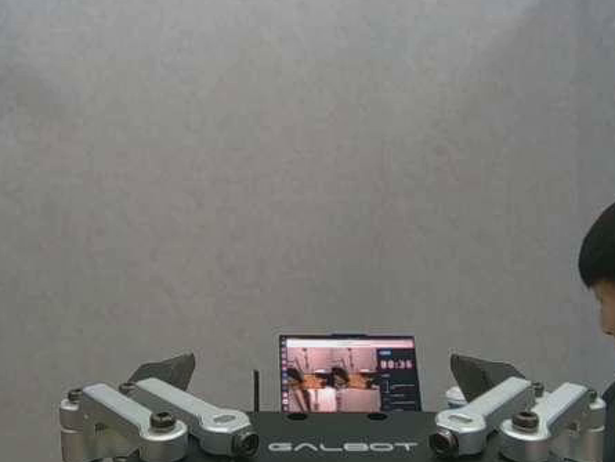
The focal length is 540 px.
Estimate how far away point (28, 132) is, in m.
1.379
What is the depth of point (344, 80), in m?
1.546
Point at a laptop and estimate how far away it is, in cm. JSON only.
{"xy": [351, 371], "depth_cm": 127.6}
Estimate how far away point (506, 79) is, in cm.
164.1
